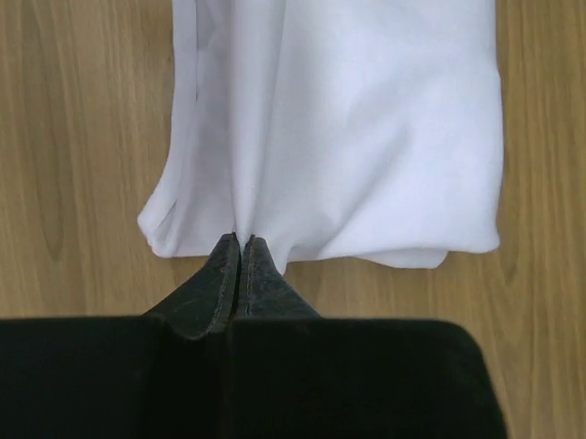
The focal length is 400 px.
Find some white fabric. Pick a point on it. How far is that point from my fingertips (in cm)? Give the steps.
Where the fingertips would meet: at (244, 243), depth ≈ 14.9 cm
White fabric: at (336, 126), depth ≈ 18.0 cm
Ahead = object depth − fingertip depth = 18.0 − 14.9 = 3.1 cm
Right of the fingertips ≈ 4.0 cm
Down from the fingertips ≈ -4.9 cm
Straight-line distance = √(ahead² + right² + down²) = √(3.1² + 4.0² + (-4.9)²) = 7.0 cm
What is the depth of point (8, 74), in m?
0.226
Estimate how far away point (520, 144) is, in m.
0.261
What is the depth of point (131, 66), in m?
0.233
